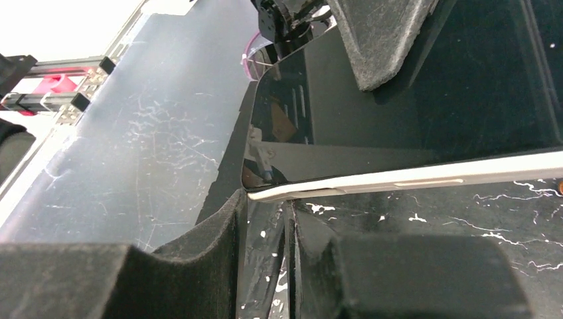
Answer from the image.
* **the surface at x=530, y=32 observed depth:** 0.064 meters.
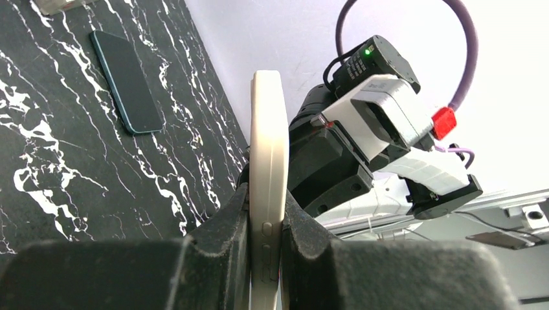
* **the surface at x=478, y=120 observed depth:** 0.677 meters.
